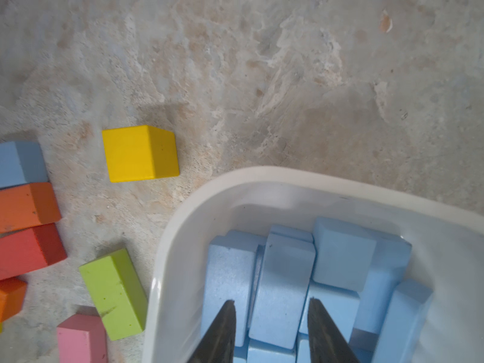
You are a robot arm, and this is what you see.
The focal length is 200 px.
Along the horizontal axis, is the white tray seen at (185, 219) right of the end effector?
No.
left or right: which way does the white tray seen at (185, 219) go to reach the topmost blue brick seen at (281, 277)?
right
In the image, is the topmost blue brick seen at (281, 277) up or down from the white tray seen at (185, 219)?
down
